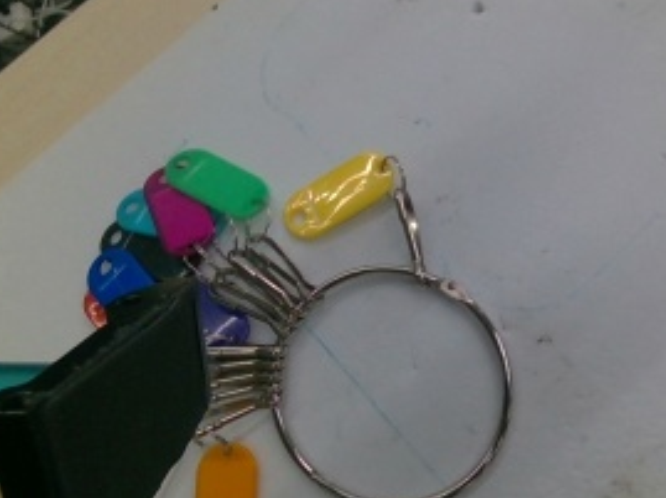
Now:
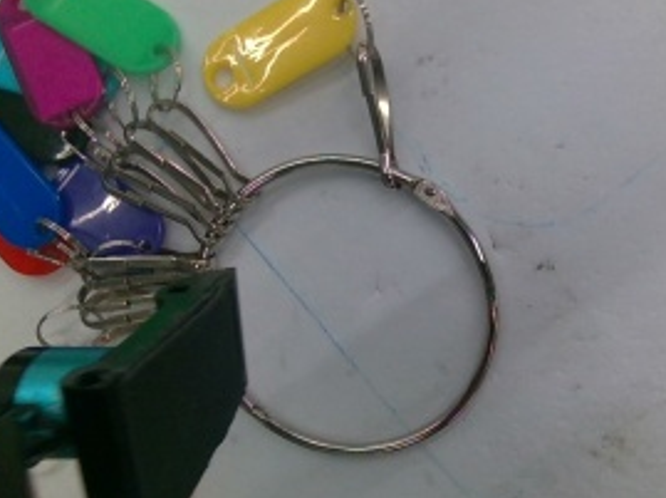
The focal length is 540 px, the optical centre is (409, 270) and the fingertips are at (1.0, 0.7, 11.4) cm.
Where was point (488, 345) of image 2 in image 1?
[505, 406]
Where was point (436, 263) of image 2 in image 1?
[460, 343]
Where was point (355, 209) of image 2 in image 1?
[395, 306]
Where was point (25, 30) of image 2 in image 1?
[164, 194]
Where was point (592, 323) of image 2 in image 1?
[588, 382]
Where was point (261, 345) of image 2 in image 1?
[320, 420]
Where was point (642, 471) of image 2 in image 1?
out of view
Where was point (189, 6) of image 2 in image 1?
[276, 174]
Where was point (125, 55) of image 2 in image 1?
[231, 206]
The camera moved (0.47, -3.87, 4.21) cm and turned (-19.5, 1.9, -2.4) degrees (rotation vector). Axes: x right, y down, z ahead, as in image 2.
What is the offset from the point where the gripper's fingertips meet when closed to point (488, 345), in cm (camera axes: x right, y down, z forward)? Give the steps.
In image 1: (505, 406)
Lens distortion: small
Without the rotation = (505, 406) rotated by (19.5, -1.9, 2.4) degrees = (482, 223)
Parallax in y = 223 - 345 = -122 px
Pixels from centre = 223 - 270 = -47 px
Depth = (focal length * move down - pixels from centre * move ahead) / parallax = (540 * (-3.87) - (-47) * 4.21) / (-122) = (-2089.8 - (-197.87)) / (-122) = -1891.93 / (-122) = 15.5 cm
Right of the camera = (x - centre x) * depth / focal length = (488 - 409) * 15.5 / 540 = 2.3 cm
Down from the camera = (y - centre y) * depth / focal length = (345 - 270) * 15.5 / 540 = 2.2 cm
From the fingertips = (right, down, depth) - fingertips = (2.3, 2.2, 15.5) - (1.0, 0.7, 11.4) = (1.3, 1.5, 4.1) cm
Between the fingers? no
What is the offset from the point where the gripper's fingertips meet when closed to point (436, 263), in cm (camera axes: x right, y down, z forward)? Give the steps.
In image 1: (460, 343)
Lens distortion: small
Without the rotation = (460, 343) rotated by (19.5, -1.9, 2.4) degrees = (443, 159)
Parallax in y = 159 - 263 = -104 px
Pixels from centre = 159 - 270 = -111 px
Depth = (focal length * move down - pixels from centre * move ahead) / parallax = (540 * (-3.87) - (-111) * 4.21) / (-104) = (-2089.8 - (-467.31)) / (-104) = -1622.49 / (-104) = 15.6 cm
Right of the camera = (x - centre x) * depth / focal length = (436 - 409) * 15.6 / 540 = 0.8 cm
Down from the camera = (y - centre y) * depth / focal length = (263 - 270) * 15.6 / 540 = -0.2 cm
From the fingertips = (right, down, depth) - fingertips = (0.8, -0.2, 15.6) - (1.0, 0.7, 11.4) = (-0.2, -0.9, 4.2) cm
Between the fingers? no
